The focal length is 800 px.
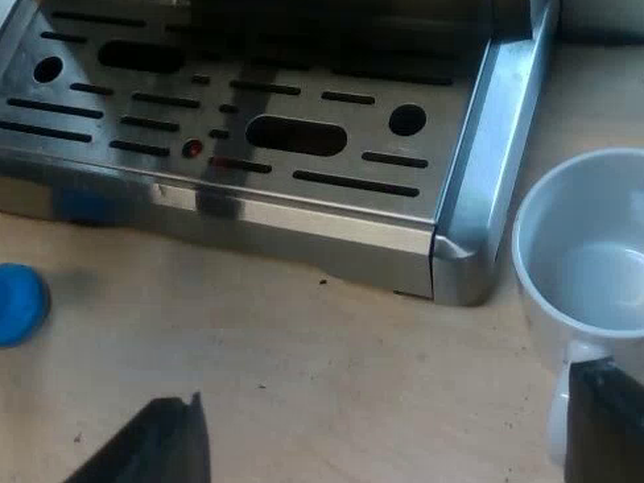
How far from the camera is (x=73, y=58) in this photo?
0.48 m

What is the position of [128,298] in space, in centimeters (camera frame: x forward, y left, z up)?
(47.0, 11.1, -3.3)

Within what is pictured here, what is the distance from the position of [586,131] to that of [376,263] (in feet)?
0.47

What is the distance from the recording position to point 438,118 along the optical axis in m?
0.40

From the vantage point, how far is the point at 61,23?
49.5cm

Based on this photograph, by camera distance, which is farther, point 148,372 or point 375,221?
point 148,372

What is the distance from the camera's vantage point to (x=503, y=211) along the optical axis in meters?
0.39

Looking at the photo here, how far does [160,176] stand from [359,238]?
116 millimetres

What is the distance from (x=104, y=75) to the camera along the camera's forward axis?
0.47 m

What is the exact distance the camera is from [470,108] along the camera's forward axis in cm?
39.4

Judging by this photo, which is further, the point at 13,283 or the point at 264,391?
the point at 13,283

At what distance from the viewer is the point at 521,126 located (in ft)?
1.32

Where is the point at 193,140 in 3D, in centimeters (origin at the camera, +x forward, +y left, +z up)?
(43.2, 6.8, 5.3)

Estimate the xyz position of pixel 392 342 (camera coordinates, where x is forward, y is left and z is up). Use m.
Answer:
(0.416, -0.037, -0.053)

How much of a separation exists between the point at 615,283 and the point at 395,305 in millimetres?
112

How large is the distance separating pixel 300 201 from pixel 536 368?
0.14m

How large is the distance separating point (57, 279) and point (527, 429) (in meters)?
0.28

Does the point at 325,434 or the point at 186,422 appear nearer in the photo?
the point at 186,422

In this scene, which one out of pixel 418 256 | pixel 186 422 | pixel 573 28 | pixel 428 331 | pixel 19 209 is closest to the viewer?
pixel 186 422

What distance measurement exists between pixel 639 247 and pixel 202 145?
228 mm

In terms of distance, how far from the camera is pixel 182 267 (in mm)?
469

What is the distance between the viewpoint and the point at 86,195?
0.45 meters

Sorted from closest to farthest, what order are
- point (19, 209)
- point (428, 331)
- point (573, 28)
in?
1. point (428, 331)
2. point (573, 28)
3. point (19, 209)
